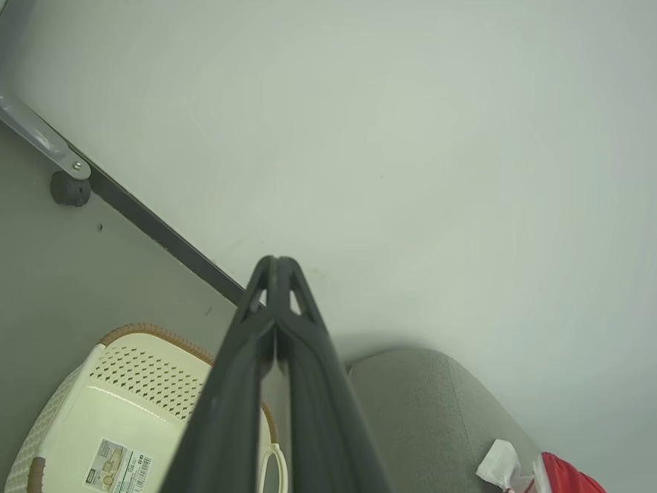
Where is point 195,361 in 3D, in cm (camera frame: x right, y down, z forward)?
(-18.3, 16.2, 47.4)

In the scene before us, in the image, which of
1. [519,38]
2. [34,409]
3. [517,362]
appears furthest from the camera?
[517,362]

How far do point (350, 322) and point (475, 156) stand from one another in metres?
0.435

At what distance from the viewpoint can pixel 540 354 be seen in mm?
866

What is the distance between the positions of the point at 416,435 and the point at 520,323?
339mm

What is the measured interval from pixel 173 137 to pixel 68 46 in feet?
0.656

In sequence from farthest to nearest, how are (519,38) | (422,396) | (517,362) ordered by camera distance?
(517,362)
(422,396)
(519,38)

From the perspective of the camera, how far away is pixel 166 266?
69.9 centimetres

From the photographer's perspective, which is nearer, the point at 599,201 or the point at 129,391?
the point at 129,391

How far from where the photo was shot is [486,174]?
611mm

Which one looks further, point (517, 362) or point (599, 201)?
point (517, 362)

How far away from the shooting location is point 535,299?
769 millimetres

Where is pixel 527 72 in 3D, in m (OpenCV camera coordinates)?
(0.269, -0.235, 0.519)

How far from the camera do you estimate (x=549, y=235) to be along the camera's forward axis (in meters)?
0.679

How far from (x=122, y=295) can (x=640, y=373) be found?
114.2 cm

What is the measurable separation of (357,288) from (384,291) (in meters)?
0.056

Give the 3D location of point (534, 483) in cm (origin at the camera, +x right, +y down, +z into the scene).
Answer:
(32.6, 37.5, 58.2)

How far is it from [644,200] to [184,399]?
804 millimetres

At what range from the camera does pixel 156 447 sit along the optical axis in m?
0.502

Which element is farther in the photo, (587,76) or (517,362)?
(517,362)

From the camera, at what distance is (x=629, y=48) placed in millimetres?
497

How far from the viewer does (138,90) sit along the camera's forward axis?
52.5 cm

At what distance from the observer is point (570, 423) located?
103.6 cm
